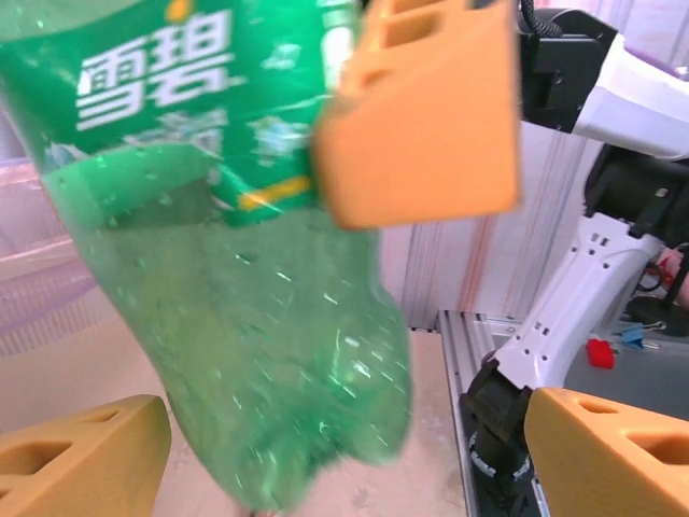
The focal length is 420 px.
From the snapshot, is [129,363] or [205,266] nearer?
[205,266]

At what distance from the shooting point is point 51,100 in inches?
2.38

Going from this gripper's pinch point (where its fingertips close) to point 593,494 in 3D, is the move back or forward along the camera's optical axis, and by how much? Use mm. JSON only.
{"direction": "back", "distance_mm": 24}

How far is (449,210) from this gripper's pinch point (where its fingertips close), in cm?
5.2

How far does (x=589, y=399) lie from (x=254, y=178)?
0.252 feet

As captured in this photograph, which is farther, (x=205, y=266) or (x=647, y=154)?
(x=647, y=154)

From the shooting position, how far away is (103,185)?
65 millimetres

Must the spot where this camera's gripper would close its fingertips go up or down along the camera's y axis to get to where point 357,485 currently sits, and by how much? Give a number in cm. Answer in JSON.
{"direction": "down", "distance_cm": 24.0}

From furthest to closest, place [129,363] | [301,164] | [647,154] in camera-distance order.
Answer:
[129,363] > [647,154] > [301,164]

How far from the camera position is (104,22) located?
0.059 metres

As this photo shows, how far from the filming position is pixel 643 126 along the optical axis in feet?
1.005

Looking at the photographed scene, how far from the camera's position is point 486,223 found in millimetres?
718

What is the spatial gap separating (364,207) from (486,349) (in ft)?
2.371

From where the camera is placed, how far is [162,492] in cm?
47.7

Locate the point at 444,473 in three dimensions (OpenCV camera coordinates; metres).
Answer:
(0.129, 0.270, 0.518)

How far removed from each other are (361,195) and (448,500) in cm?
53.6

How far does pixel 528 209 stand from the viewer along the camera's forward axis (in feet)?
2.293

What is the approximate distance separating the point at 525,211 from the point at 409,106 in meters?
0.711

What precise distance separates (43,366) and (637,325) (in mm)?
908

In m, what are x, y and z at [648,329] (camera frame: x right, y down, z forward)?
(0.569, 0.135, 0.765)

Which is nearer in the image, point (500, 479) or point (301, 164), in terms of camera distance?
point (301, 164)

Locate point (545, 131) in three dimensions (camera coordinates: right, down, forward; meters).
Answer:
(0.313, -0.189, 0.636)

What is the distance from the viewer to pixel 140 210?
67mm

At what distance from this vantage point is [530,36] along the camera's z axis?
8.00 inches

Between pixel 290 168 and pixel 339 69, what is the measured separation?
1.7 centimetres

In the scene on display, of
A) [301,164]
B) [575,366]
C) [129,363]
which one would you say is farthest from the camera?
[575,366]

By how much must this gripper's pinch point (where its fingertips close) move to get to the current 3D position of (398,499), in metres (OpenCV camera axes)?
(0.068, 0.250, 0.393)
